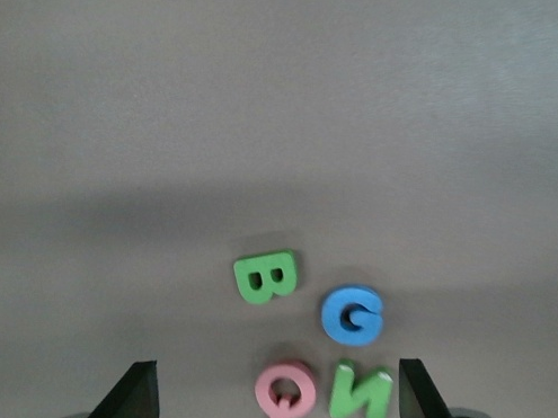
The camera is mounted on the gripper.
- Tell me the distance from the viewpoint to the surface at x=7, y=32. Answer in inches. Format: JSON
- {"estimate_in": 9}
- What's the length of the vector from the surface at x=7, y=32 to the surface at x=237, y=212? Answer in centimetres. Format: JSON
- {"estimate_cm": 15}
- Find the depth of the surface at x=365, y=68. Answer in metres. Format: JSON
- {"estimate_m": 0.21}
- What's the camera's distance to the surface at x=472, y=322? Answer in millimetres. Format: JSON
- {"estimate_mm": 223}
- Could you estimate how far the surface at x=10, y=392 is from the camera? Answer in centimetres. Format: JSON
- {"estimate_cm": 27}
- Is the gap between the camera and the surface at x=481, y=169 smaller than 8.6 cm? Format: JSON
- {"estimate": false}
